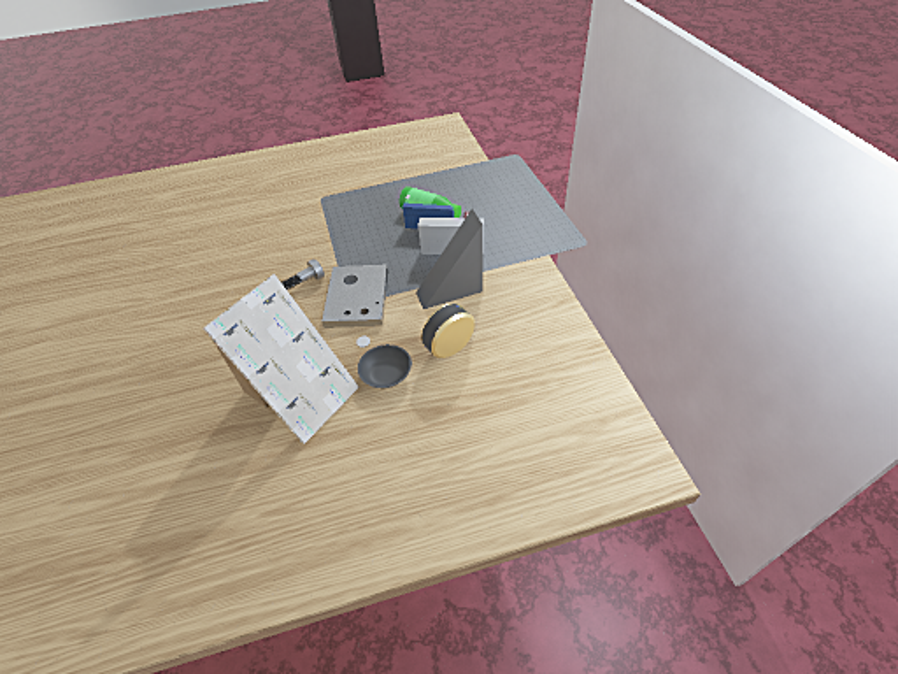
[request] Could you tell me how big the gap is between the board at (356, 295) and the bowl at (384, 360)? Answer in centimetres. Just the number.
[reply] 6
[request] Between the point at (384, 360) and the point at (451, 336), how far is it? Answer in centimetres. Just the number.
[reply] 12
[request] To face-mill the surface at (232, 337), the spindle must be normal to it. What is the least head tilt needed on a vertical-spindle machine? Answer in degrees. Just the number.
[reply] 59
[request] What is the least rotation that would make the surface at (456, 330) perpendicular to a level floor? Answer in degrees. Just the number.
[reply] 1
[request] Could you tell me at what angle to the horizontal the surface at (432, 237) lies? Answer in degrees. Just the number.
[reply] 90
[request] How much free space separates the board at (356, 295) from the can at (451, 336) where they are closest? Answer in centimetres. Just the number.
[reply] 10
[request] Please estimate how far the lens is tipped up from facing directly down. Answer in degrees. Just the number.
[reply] 41
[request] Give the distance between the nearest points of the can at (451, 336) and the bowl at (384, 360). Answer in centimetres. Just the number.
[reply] 3
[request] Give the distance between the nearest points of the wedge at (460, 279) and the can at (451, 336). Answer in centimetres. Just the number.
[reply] 7
